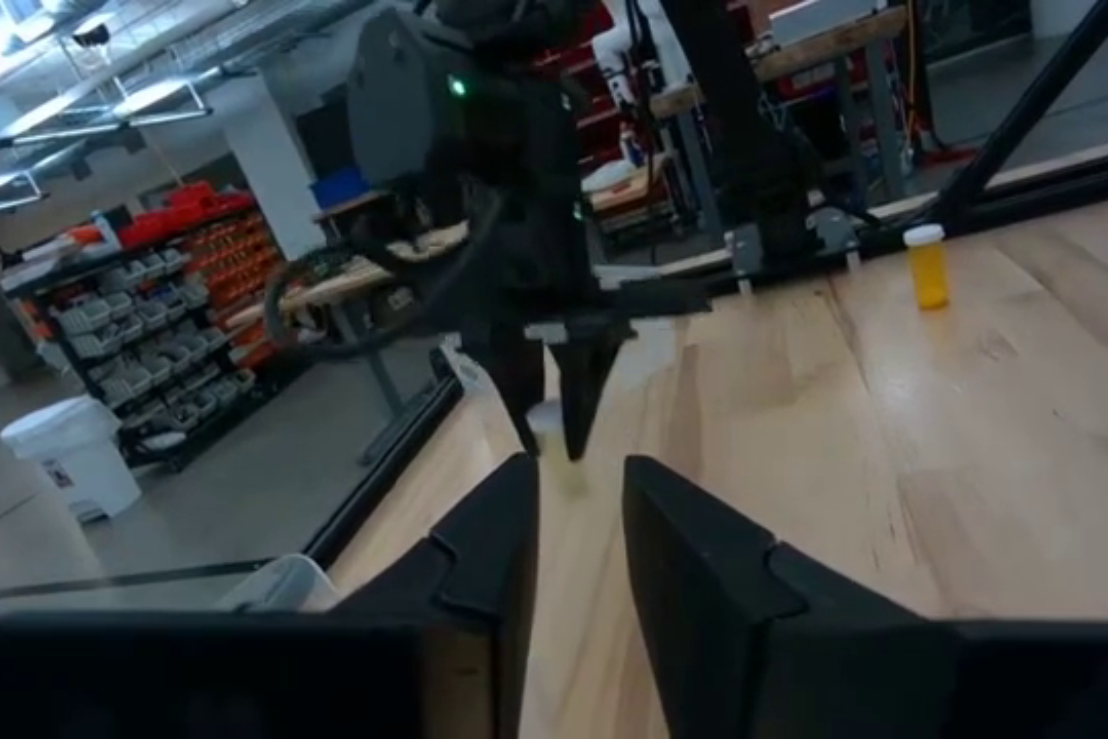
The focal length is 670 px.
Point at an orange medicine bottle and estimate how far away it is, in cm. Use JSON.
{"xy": [926, 237], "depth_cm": 51.1}
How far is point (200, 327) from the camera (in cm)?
428.1
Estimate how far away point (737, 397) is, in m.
0.510
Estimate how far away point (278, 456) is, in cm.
339.9
